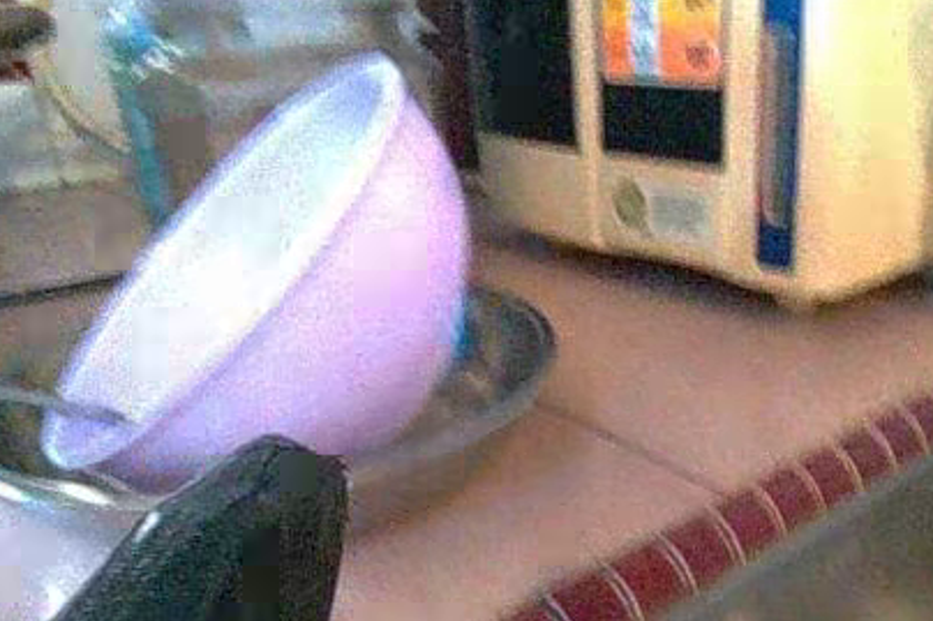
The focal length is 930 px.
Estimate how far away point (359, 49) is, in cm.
38.0
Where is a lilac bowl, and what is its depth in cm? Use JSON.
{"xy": [289, 308], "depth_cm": 20.2}
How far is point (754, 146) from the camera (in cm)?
34.7
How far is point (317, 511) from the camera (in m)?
0.087
